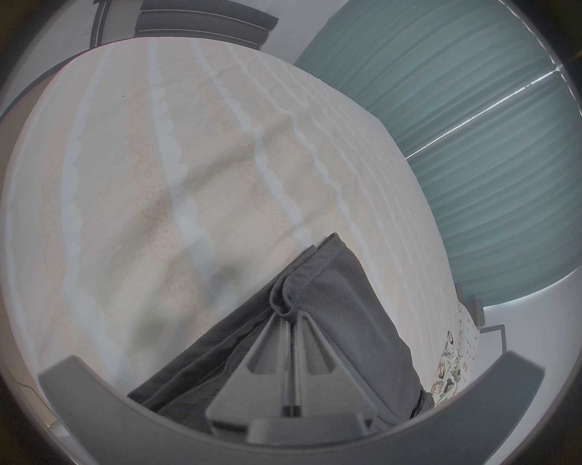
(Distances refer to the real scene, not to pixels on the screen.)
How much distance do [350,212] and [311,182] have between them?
6.3 centimetres

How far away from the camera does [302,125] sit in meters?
0.201

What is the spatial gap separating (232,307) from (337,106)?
53.5cm

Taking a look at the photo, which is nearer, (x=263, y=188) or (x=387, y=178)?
(x=263, y=188)

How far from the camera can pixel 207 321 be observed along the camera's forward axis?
7.5 centimetres

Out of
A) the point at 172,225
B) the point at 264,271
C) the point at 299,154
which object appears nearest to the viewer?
the point at 172,225

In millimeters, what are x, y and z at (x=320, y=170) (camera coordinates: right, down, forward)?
(37, -75, 181)

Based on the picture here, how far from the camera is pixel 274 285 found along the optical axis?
4.00 inches

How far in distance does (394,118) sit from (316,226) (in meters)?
1.543

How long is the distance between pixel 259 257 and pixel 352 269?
88 millimetres

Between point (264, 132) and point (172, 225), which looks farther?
point (264, 132)

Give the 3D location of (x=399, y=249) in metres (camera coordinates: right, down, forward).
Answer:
(0.198, 0.031, 0.249)

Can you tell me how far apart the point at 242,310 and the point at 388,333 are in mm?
167

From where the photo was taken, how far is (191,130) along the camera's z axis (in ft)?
0.339

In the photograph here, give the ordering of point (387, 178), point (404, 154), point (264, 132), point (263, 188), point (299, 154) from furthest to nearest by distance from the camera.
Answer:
point (404, 154) > point (387, 178) > point (299, 154) > point (264, 132) > point (263, 188)

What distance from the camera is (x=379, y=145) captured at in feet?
1.525

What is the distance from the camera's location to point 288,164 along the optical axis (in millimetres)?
153

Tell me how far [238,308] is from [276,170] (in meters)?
0.118

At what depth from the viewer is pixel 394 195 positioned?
0.334 meters

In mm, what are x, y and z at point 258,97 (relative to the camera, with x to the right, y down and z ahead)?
(-44, -186, 173)

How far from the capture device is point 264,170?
133mm

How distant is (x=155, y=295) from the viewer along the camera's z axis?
6.4 centimetres

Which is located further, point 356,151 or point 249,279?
point 356,151
